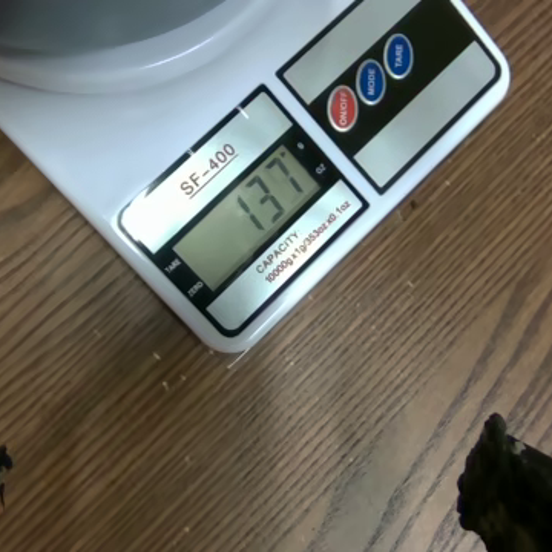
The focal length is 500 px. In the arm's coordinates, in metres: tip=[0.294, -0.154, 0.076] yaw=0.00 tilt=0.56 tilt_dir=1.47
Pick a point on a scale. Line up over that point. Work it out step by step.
Scale: pixel (253, 200)
Where the gripper would land: (222, 394)
Error right in the picture: about 0.009 m
Error up in the picture: about 0.067 m
Picture right, in the arm's axes = (cos(yaw), sin(yaw)) = (cos(0.00), sin(0.00)) = (1.000, 0.000)
Picture up, in the arm's axes = (-sin(yaw), cos(yaw)) = (0.000, 1.000)
Move = error right * picture right + error up * picture up = 0.009 * (1.000, 0.000) + 0.067 * (0.000, 1.000) = (0.009, 0.067) m
New position = tip + move = (0.294, -0.154) + (0.009, 0.067) = (0.303, -0.087) m
Distance to move = sqrt(0.009^2 + 0.067^2) = 0.068 m
Already lined up (within 0.02 m)? 0.068 >= 0.02, so no
